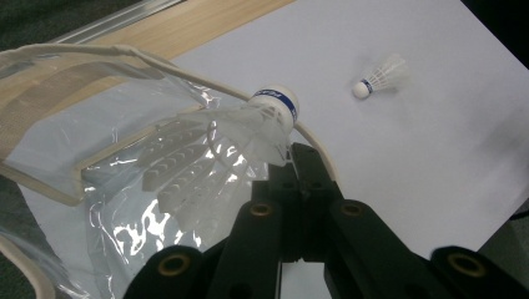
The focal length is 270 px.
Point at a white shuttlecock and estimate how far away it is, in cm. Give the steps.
Position in the image: (388, 75)
Endpoints: (373, 69), (388, 87)
Span in pixels = sqrt((388 - 373)**2 + (87 - 69)**2) = 23 px
Physical span ~ 3.8 cm
Depth = focal length * physical span / span in pixels = 270 * 3.8 / 23 = 44.6 cm
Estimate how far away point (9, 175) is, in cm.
24.5
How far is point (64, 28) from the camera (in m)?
1.126
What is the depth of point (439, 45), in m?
0.495
